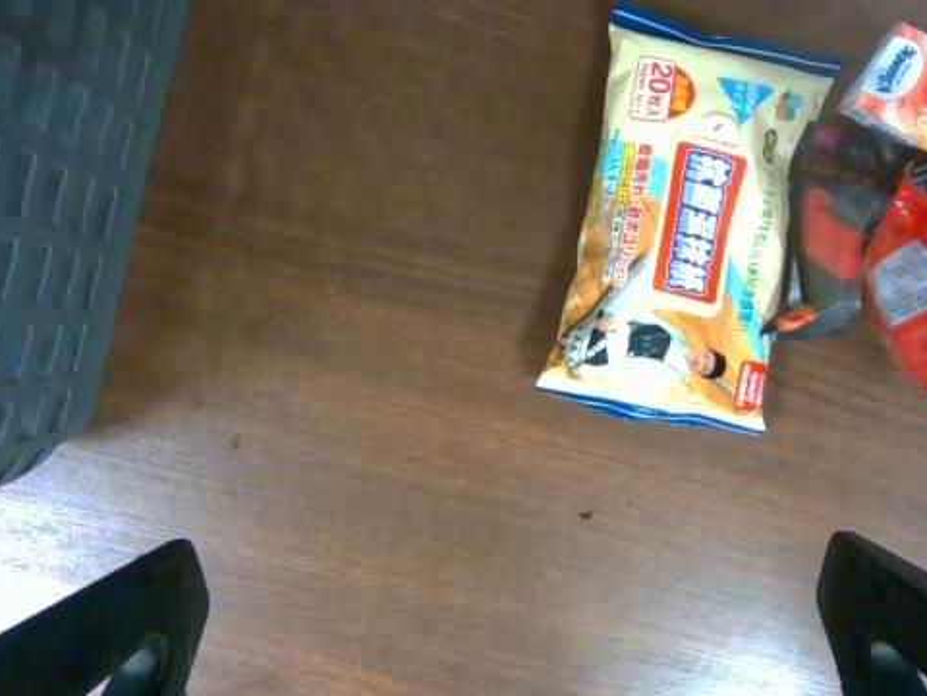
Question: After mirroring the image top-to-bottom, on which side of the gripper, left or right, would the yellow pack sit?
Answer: Right

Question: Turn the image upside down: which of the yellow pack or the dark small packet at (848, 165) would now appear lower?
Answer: The dark small packet

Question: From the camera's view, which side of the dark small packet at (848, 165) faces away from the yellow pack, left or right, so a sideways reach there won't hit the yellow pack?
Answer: Right

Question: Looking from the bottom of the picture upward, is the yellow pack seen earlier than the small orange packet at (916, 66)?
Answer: Yes

